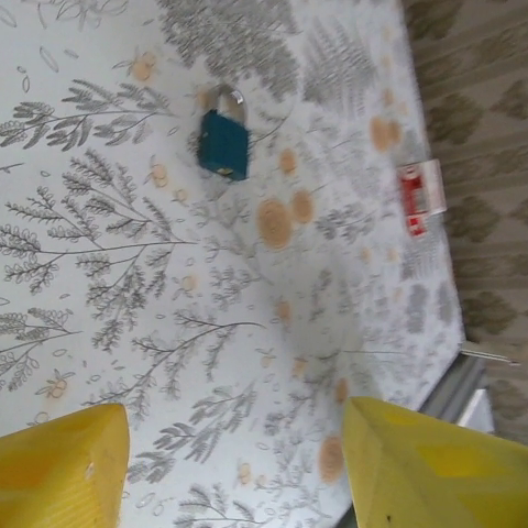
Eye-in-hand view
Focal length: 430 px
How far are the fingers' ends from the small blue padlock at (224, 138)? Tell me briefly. The separation between the fingertips and the small blue padlock at (224, 138) measures 22 cm.
